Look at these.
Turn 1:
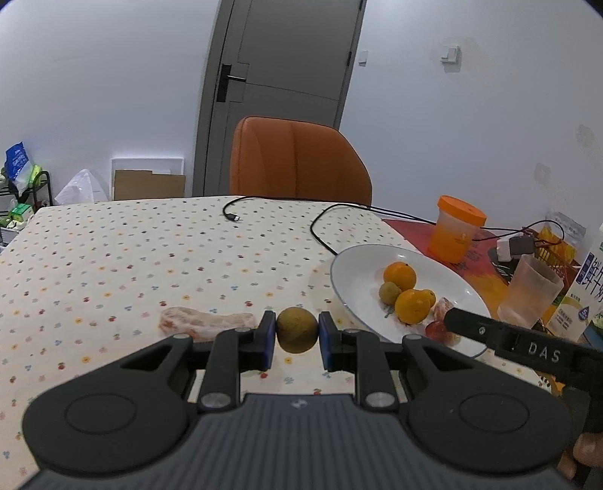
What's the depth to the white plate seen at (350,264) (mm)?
around 341 mm
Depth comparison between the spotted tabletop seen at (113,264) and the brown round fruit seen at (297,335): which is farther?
the spotted tabletop
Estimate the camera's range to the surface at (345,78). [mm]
around 1551 mm
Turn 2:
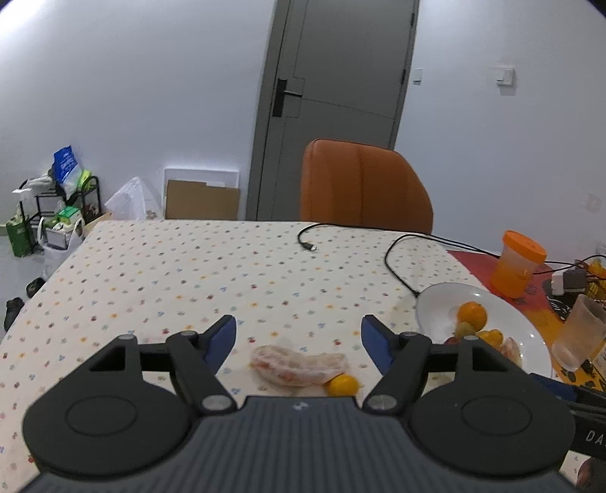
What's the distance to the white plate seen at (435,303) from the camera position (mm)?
around 332 mm
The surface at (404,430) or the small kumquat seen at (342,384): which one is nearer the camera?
the surface at (404,430)
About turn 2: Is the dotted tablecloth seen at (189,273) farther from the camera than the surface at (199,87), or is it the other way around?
the surface at (199,87)
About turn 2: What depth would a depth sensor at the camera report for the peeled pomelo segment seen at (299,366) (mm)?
around 231 mm
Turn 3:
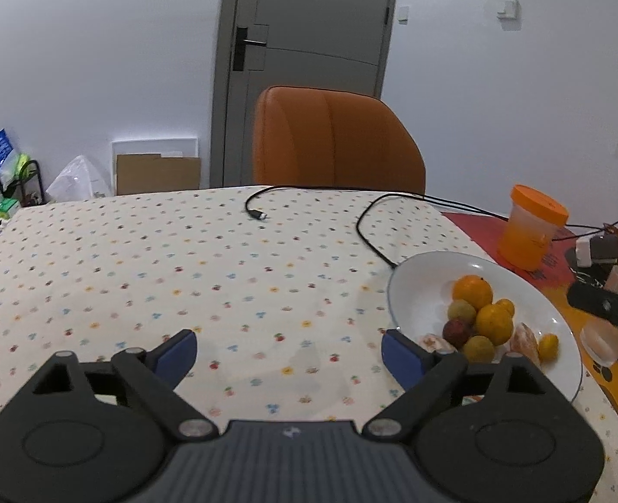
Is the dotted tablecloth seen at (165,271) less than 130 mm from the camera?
nope
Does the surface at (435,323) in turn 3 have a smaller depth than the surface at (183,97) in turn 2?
yep
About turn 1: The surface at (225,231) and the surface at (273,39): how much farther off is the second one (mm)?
around 880 mm
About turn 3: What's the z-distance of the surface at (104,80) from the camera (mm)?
around 1184 mm
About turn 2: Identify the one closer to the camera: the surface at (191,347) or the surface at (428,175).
the surface at (191,347)
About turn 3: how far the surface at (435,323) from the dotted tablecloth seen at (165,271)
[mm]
around 263 mm
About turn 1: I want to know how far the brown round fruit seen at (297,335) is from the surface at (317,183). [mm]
around 695 mm
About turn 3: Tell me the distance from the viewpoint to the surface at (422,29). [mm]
around 1182 mm
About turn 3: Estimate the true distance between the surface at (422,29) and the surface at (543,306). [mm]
around 1449 mm
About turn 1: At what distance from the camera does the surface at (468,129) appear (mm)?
around 840 mm
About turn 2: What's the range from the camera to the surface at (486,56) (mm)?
around 815 mm
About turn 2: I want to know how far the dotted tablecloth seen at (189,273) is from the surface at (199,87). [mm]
around 1439 mm
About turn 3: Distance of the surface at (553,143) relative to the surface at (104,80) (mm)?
around 1851 mm
